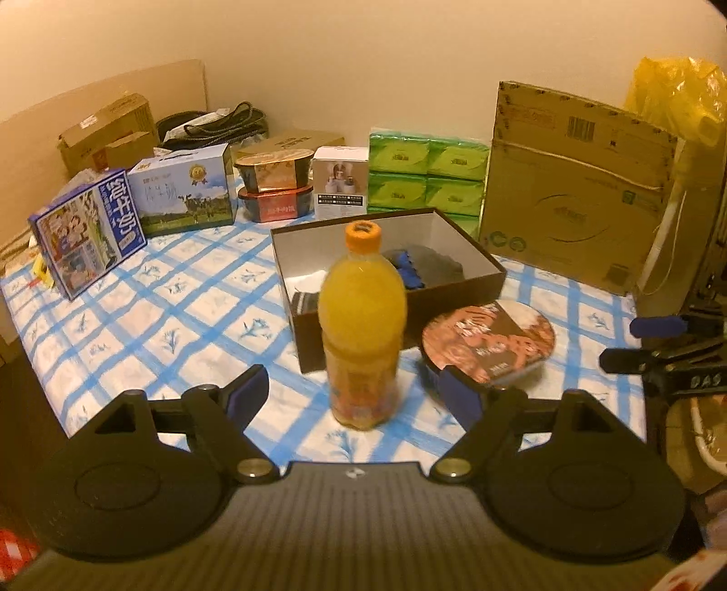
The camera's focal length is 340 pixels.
Would the orange plastic juice bottle near (361, 328) be farther from the viewpoint than pixel (327, 142)?
No.

Would pixel (403, 291) be farther from the viewpoint than the blue-checked tablecloth near (159, 328)?
No.

Would pixel (470, 439) be farther from the viewpoint than pixel (519, 248)?
No.

